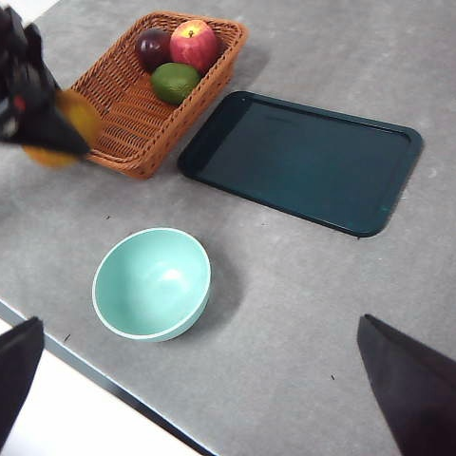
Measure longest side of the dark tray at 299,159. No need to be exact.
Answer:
I make the dark tray at 299,159 about 27cm.
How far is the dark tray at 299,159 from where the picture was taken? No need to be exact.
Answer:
53cm.
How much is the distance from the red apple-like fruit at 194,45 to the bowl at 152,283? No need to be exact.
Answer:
About 34cm apart.
